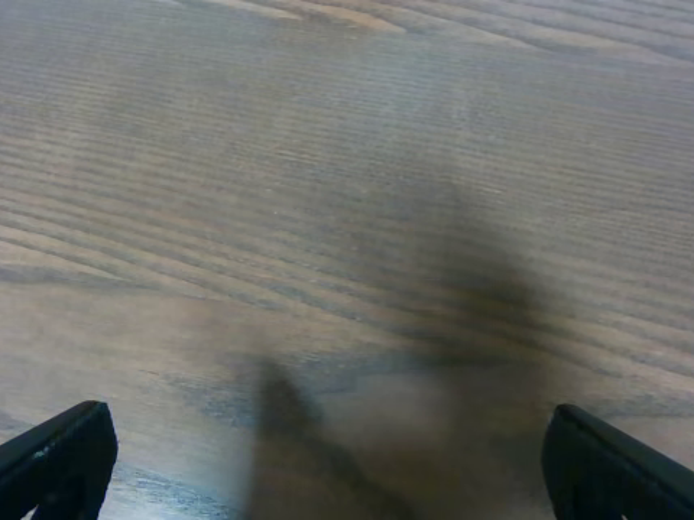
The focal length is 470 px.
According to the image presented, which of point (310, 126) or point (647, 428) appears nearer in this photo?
point (647, 428)

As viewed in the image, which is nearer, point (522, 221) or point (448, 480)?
point (448, 480)

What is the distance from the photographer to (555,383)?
18.0cm

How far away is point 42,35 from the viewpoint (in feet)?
0.877

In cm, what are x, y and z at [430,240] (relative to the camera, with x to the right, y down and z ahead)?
(3.6, -0.9, 20.8)

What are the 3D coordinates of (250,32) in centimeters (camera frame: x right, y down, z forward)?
(-5.6, -13.3, 27.1)

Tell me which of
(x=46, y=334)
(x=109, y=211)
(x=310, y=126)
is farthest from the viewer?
(x=310, y=126)

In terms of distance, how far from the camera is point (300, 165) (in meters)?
0.226

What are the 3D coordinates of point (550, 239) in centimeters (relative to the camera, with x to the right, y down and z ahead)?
(8.9, -0.9, 21.0)

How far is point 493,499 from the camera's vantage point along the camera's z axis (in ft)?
0.531

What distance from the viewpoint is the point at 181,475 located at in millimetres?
163

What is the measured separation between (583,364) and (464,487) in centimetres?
6.6

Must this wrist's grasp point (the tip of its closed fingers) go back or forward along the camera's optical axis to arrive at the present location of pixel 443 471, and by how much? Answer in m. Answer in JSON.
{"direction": "forward", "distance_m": 0.071}

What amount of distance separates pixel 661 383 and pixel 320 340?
13.0cm

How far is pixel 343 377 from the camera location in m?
0.180

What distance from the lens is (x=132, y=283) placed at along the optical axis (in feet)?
0.644

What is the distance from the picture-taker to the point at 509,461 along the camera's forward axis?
16.8 cm

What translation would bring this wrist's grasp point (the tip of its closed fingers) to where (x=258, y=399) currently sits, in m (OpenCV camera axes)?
(-0.028, 0.019, 0.081)

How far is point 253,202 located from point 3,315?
0.380 feet

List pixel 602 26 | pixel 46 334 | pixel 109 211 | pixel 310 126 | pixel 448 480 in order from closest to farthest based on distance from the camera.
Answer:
pixel 448 480
pixel 46 334
pixel 109 211
pixel 310 126
pixel 602 26

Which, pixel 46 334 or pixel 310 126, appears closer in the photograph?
pixel 46 334

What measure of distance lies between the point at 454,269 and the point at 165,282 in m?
0.123

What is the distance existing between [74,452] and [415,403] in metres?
0.123

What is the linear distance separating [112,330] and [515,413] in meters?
0.161

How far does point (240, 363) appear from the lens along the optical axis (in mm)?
182

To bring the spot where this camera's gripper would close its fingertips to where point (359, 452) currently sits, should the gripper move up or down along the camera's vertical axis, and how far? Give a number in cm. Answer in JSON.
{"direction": "down", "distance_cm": 3.5}

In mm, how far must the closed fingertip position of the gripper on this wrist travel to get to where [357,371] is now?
87
